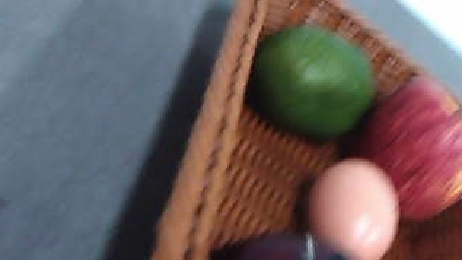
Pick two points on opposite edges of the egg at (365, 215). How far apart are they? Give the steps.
Physical size ≈ 4.5 cm
Edges: (317, 179), (394, 236)
Size in the image = sqrt((394 - 317)^2 + (236 - 179)^2) = 96 px
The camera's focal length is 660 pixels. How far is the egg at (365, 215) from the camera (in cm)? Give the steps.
Distance = focal length * physical size / size in the image = 660 * 4.5 / 96 = 30.9 cm
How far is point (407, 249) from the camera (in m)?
0.37
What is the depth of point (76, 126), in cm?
27.2
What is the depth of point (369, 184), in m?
0.32
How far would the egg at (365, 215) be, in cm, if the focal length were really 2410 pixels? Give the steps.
Distance = focal length * physical size / size in the image = 2410 * 4.5 / 96 = 113.0 cm
